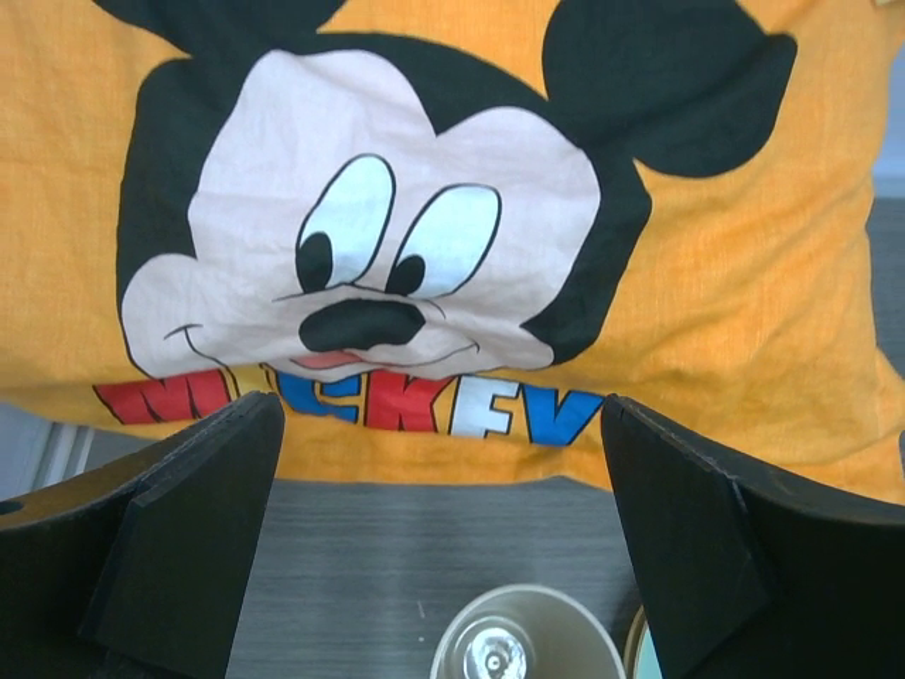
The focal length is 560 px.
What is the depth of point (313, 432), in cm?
40.9
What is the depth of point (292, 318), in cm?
28.5
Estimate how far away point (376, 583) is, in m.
0.372
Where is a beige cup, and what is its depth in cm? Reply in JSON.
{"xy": [519, 630], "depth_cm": 28.4}
